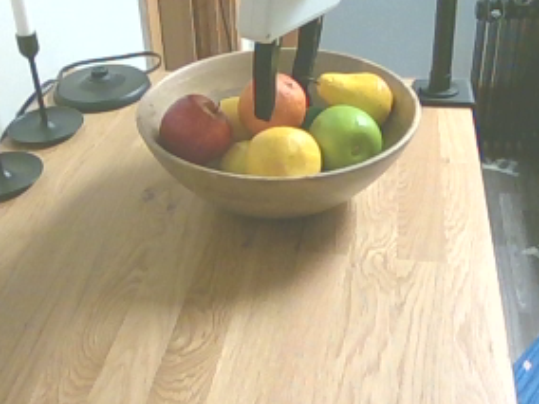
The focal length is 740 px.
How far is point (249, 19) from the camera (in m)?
0.710
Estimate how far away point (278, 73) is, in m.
0.776
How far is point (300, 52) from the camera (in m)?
0.852
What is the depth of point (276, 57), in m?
0.761
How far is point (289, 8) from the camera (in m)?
0.738
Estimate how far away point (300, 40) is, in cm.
84.7
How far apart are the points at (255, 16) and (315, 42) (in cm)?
16.1
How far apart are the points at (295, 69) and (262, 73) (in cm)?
9.9
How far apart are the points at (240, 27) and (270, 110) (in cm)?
11.5
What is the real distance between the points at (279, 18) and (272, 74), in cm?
6.9
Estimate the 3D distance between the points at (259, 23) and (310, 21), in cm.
14.4
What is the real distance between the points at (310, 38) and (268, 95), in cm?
10.0
